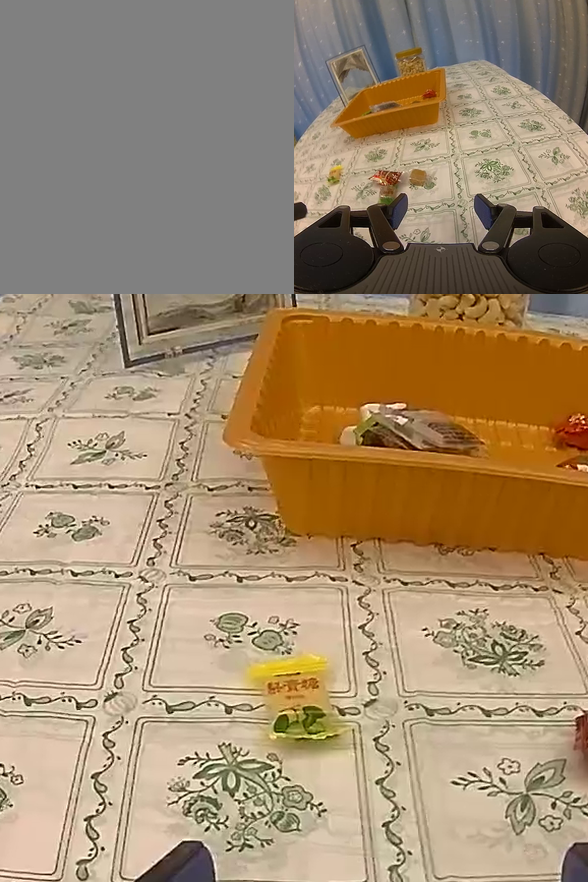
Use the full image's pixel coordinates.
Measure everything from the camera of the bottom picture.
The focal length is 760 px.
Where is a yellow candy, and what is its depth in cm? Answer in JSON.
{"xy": [296, 699], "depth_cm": 27.8}
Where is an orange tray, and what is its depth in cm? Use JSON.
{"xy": [471, 506], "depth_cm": 35.9}
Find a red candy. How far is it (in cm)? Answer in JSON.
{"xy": [582, 432], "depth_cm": 48.2}
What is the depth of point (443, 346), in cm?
47.6
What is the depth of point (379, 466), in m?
0.336
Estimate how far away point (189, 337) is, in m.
0.534
